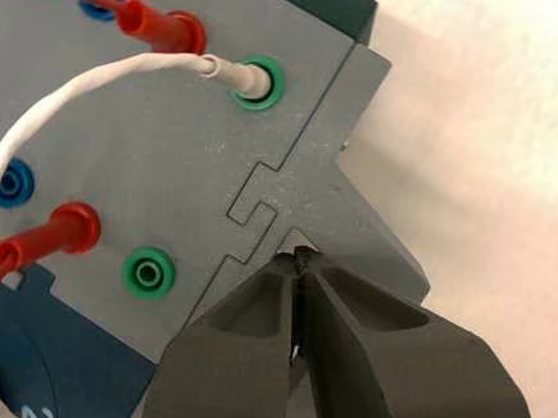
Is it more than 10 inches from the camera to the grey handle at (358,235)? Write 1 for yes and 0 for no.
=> 0
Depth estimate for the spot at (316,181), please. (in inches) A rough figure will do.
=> 5
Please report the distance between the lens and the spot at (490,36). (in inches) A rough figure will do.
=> 8
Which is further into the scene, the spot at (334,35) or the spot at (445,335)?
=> spot at (334,35)
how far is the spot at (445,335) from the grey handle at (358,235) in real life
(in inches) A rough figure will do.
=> 2
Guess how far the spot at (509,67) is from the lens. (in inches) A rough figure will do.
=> 8
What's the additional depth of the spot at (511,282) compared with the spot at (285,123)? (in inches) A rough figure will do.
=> 3
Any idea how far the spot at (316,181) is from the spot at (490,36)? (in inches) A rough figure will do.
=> 4
